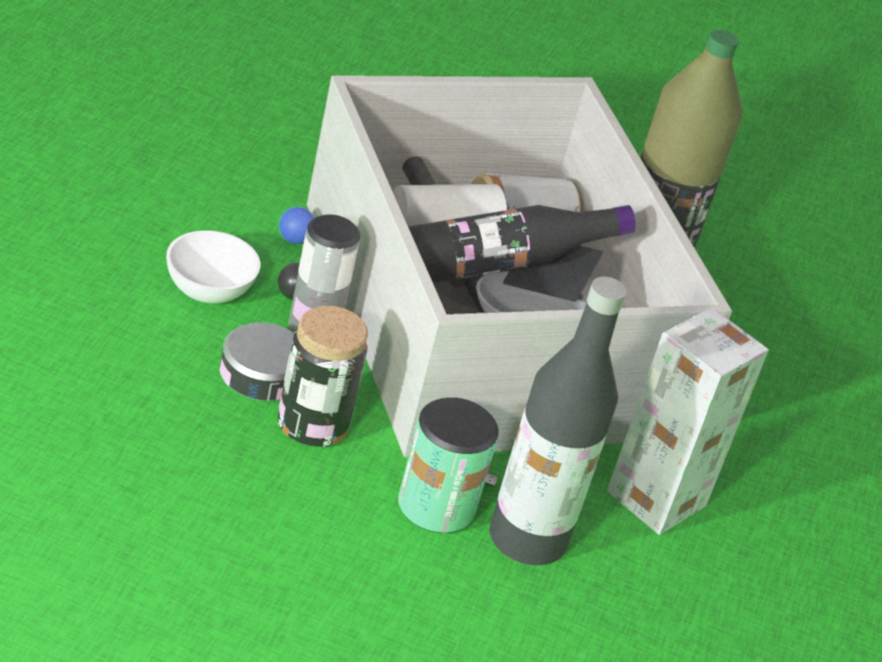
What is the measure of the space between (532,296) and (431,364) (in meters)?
0.21

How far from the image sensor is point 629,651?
1.74 meters

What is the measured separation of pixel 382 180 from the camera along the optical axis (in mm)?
1921

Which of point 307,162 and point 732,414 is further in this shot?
point 307,162

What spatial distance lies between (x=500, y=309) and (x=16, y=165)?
0.56 m

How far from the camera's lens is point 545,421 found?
1.69 m

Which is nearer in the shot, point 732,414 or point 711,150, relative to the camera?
point 732,414

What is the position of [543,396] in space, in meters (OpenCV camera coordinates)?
(0.089, 0.057, 1.687)

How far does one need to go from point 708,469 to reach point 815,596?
15.6 cm

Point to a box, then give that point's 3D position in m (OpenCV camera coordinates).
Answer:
(686, 419), at (0.224, 0.081, 1.781)

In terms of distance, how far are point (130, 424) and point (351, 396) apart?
210mm

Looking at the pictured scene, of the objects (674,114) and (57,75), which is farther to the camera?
(57,75)

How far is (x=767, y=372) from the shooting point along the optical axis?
2087 millimetres

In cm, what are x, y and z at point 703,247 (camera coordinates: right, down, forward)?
(30.2, -9.6, 224.3)

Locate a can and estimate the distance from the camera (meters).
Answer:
[257, 360], 1.884 meters

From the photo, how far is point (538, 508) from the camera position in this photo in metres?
1.75

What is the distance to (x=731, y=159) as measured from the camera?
7.877 feet

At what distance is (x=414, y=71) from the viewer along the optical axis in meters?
2.41

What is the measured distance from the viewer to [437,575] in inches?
69.35
